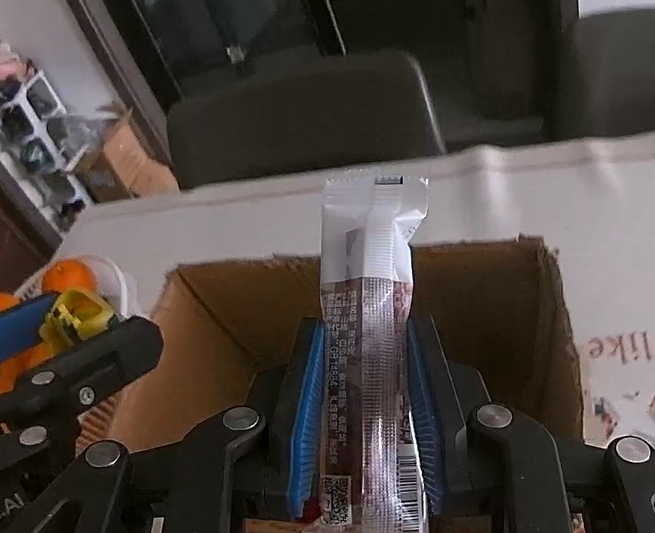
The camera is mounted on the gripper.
Taking depth into account, the point at (388, 521) and the box at (563, 338) are 12.7 cm apart.
Measured from the camera, the box at (563, 338) is 18.5 cm away.
The actual distance between the point at (220, 150) and the point at (342, 50) is close to 95.1 cm.
In this image, the depth of the point at (329, 38) is roughly 133.5 cm.
The estimated distance from the point at (355, 96) to the point at (490, 472) is 49.2 cm.
